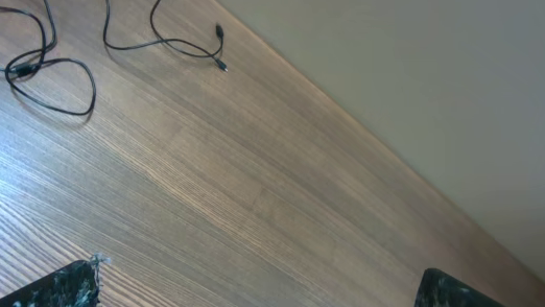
Q: Find the distance between the plain pale wall at 428,67 and the spot at 332,233. Answer in a sentence.
A: They're about 33.9 cm apart.
Q: distance from camera to the spot at 447,146? Tell me briefly.
A: Estimated at 71.8 cm.
Q: How much distance separates the camera from the spot at 149,306? Tell me briefly.
A: Approximately 40.9 cm.
Q: Which object has the greater depth, the plain pale wall at 428,67 or the spot at 515,197? Tell me briefly.
A: the spot at 515,197
Q: How far is the spot at 149,306 to the spot at 204,193? Tell me briefly.
A: Somewhere around 16.8 cm.
Q: distance between the spot at 257,145 and the spot at 515,197? Tell me briefly.
A: Roughly 59.2 cm.
